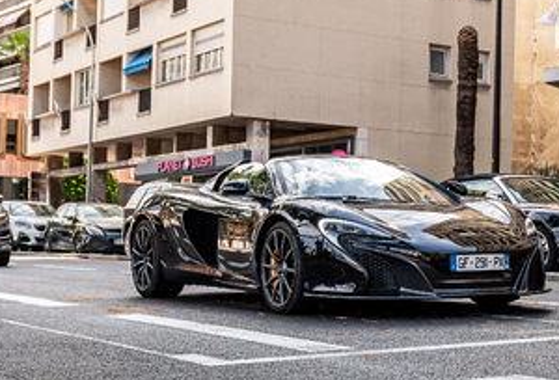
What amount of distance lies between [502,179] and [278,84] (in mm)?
20973

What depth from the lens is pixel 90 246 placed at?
3022 cm

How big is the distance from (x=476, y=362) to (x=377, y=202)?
3312 mm

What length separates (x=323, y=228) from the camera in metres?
8.90

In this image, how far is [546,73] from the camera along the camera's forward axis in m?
30.0

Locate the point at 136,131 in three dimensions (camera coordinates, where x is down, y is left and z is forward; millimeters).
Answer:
(-2148, 5209, 45319)

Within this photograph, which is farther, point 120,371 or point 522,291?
point 522,291

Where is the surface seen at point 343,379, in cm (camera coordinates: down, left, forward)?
(90, -30, 574)

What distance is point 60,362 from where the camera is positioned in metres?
6.66

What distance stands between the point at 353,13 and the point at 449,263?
3105 cm

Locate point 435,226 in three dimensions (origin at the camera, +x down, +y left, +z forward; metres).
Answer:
(0.27, -1.14, 8.85)

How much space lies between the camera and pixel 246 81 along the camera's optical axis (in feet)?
122

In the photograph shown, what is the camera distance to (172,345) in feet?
24.0

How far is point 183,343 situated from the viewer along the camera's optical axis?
7404 millimetres

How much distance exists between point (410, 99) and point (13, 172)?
36.2m

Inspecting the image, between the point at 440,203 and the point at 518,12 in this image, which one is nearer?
the point at 440,203

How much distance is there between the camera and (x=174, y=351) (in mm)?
7018

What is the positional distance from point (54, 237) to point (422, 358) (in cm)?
2677

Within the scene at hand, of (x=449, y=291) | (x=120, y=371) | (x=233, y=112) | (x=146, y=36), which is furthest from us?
(x=146, y=36)

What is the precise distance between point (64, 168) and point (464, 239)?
50139mm

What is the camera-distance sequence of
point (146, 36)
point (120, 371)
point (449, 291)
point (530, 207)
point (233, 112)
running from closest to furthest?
point (120, 371)
point (449, 291)
point (530, 207)
point (233, 112)
point (146, 36)

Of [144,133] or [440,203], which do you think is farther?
[144,133]

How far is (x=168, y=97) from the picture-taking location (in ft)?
138
